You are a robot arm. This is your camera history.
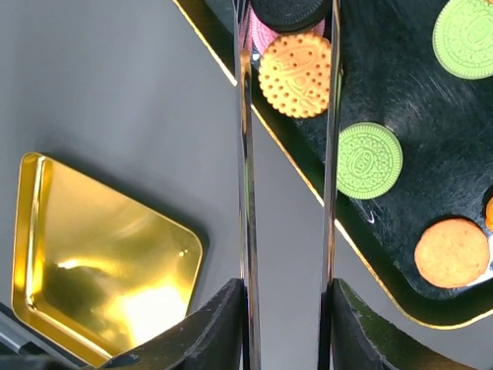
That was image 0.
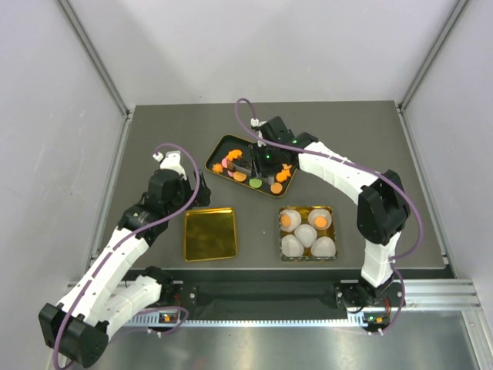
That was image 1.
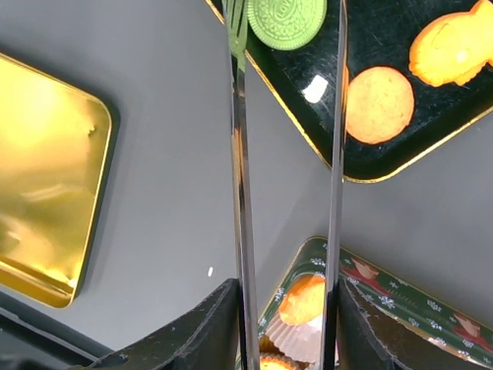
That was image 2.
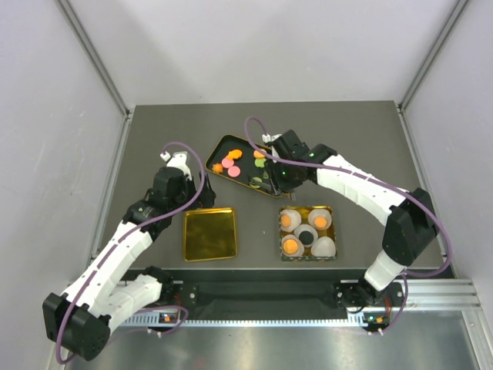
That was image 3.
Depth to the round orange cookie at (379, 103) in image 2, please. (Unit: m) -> 0.224 m.
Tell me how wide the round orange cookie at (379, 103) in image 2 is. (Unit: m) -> 0.038 m.
